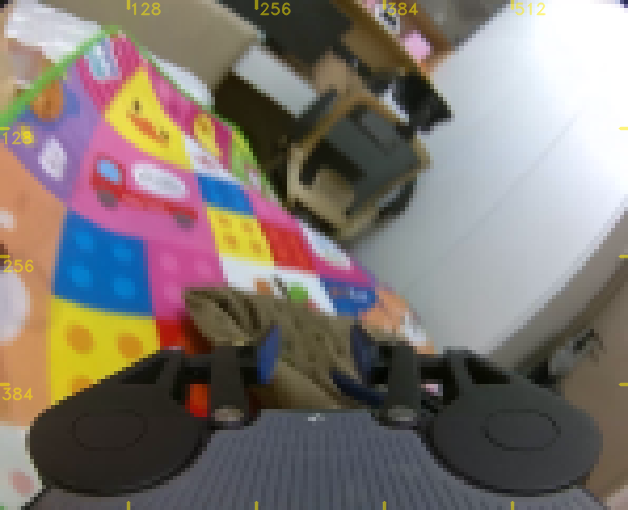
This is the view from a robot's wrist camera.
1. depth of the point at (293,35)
The camera is 1.262m from the point at (293,35).
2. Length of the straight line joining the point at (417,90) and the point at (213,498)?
1.157m
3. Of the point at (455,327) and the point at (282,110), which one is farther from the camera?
The point at (282,110) lies farther out.
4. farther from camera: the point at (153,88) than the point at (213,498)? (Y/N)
Y
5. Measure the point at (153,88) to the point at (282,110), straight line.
My estimate is 1.016m.
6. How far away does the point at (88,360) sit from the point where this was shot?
It's roughly 0.149m from the lens.
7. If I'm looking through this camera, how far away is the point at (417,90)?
Close to 0.902m.
